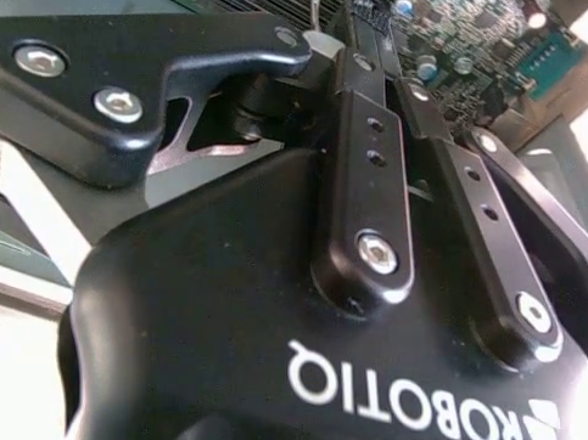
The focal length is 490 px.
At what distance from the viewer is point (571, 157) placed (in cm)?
18.2

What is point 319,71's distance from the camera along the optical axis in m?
0.113

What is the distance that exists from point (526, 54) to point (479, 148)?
0.126 m

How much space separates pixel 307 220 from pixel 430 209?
2.8cm

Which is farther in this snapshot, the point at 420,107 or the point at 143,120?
the point at 420,107

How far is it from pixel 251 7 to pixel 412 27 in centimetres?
6.9

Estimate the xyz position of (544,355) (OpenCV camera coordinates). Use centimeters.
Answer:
(3.4, 1.8, 6.5)

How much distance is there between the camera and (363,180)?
0.076 meters

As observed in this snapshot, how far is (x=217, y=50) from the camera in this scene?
0.305 feet

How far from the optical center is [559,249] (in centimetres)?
9.4

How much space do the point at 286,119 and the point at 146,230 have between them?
0.055 metres

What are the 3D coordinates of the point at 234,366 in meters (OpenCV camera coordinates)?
(-0.006, 0.015, 0.052)

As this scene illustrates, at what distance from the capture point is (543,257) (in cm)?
9.6

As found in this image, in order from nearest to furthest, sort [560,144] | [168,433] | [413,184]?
[168,433], [413,184], [560,144]

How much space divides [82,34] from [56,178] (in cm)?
2.6

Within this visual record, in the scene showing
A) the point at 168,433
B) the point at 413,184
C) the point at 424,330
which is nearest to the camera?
the point at 168,433

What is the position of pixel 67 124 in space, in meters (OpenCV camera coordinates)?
(-0.031, -0.013, 0.066)

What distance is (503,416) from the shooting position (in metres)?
0.061

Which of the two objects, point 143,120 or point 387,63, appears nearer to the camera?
point 143,120

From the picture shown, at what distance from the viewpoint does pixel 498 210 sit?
0.087 metres

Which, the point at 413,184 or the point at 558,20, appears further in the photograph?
the point at 558,20

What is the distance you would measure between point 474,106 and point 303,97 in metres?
0.152

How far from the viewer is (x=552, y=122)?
19.8cm
